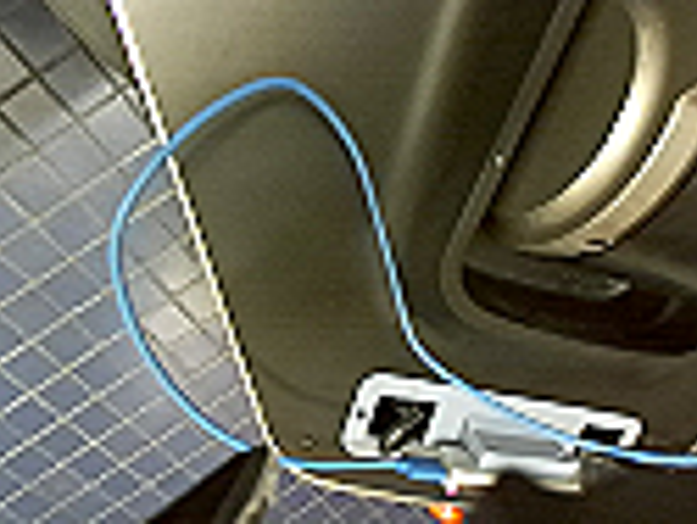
What distance is the spot at (309, 242) from the camera at (meters)? No need to be exact. Answer: 0.25
Guess how far the spot at (64, 342) is from the lens. (in meters) No need to be exact. Answer: 0.60
Depth ordering question: the spot at (242, 158) in front of the spot at (504, 370) relative to the camera? (Y/N) Answer: Y.
Say whether the spot at (64, 41) sits closer to the lens than the spot at (370, 186) does. (Y/N) Answer: N.
